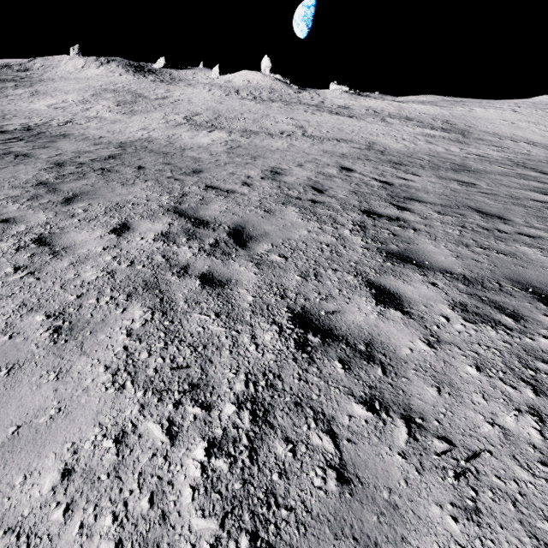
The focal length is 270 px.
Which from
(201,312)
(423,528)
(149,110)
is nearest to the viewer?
(423,528)

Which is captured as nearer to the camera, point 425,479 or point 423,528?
point 423,528

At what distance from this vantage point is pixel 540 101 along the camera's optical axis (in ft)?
130

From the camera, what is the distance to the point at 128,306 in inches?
107

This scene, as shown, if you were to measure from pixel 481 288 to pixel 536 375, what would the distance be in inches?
54.2

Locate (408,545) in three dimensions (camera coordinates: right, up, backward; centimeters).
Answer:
(62, -125, -126)

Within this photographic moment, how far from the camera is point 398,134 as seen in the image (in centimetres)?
2123

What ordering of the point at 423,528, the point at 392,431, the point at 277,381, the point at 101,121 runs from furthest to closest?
the point at 101,121 > the point at 277,381 > the point at 392,431 > the point at 423,528

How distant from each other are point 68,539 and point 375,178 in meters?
10.5

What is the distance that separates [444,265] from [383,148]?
14.9 metres

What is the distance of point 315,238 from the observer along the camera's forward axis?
14.7 ft

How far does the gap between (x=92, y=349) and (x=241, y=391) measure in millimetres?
1294

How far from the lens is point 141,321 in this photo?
2537 millimetres

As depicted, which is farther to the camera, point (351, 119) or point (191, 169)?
point (351, 119)

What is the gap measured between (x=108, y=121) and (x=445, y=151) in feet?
84.6

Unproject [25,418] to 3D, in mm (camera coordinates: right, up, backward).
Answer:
(-1562, -906, -1721)

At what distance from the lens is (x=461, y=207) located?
667 centimetres

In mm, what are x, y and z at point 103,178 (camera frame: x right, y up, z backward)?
(-4720, 2638, -7570)

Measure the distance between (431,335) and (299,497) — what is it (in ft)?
6.01

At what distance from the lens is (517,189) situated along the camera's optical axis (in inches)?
350

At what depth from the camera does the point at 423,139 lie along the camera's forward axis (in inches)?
774

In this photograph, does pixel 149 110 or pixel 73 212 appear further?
pixel 149 110

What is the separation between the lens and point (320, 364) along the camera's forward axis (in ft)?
7.13
